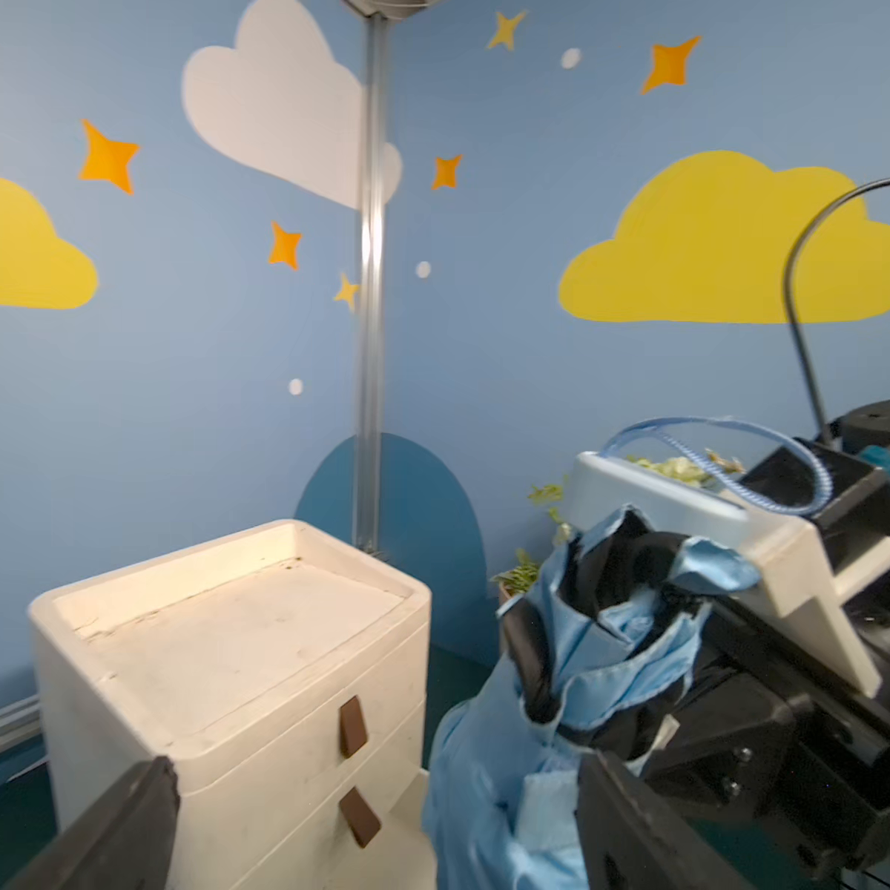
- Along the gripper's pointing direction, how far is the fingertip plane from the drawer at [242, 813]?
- 11.5 centimeters
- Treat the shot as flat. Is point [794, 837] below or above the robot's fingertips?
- Below
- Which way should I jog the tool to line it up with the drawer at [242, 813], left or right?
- Left
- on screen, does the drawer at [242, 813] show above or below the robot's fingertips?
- Below
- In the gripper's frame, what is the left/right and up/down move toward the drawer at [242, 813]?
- Left: 7.6 centimeters / down: 20.1 centimeters
